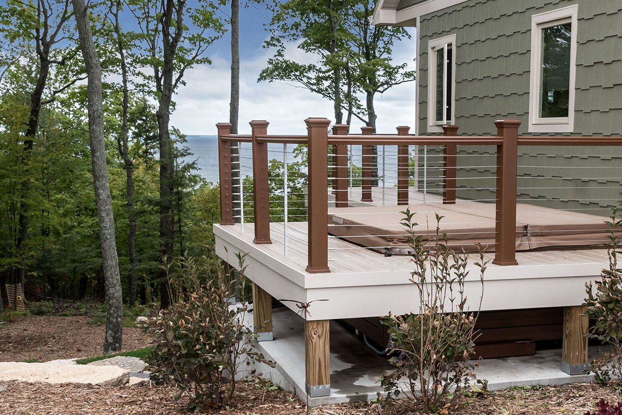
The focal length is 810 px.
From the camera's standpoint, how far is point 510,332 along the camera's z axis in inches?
235

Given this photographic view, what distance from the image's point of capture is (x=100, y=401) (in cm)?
585

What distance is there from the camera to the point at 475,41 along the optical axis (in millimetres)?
10909

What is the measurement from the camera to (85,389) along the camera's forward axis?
20.8ft

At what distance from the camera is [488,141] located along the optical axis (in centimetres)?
556

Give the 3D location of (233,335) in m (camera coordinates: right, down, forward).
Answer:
(-0.52, 0.86, 5.45)

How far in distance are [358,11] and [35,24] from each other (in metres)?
9.11

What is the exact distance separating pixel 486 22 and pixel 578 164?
2.82 meters

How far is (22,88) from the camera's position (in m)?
23.1

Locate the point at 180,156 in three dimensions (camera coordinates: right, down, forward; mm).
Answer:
(-3315, -1274, 21490)

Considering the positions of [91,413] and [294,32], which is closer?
[91,413]

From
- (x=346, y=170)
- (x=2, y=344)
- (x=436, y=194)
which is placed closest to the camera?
(x=346, y=170)

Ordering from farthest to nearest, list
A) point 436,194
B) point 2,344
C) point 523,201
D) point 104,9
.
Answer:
point 104,9 → point 2,344 → point 436,194 → point 523,201

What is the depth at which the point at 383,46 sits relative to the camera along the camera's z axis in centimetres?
2515

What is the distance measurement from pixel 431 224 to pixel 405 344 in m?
2.24

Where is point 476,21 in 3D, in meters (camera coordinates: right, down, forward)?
(2.22, -2.47, 10.84)

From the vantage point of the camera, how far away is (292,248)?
21.7 feet

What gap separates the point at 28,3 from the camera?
772 inches

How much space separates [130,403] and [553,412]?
9.51 ft

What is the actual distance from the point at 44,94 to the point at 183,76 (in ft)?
12.0

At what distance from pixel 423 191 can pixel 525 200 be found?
2522mm

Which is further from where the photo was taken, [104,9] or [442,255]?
[104,9]

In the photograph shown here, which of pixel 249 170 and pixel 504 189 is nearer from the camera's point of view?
pixel 504 189
